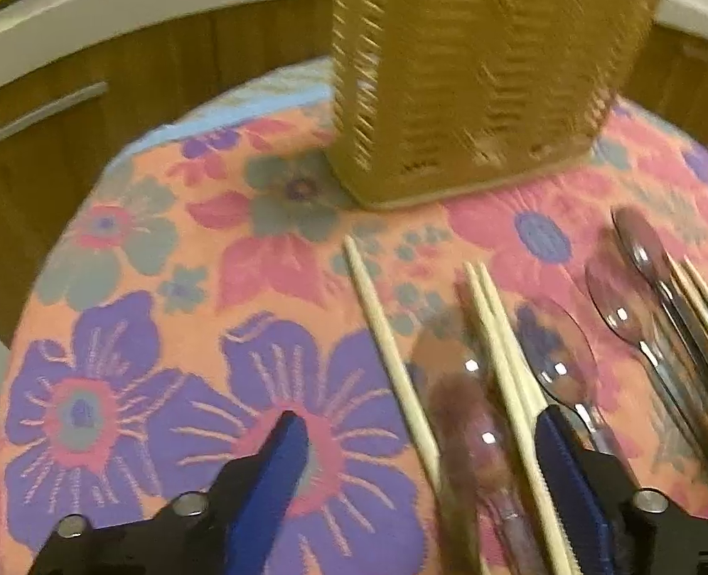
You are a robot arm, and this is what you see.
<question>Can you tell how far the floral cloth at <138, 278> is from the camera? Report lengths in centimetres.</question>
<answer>20</answer>
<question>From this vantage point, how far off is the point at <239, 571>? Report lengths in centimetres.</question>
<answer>7</answer>
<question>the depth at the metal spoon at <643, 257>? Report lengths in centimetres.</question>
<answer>21</answer>
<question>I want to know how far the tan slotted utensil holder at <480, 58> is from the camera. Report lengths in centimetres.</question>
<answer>17</answer>
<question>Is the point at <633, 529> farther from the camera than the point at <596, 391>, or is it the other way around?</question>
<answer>point at <596, 391></answer>
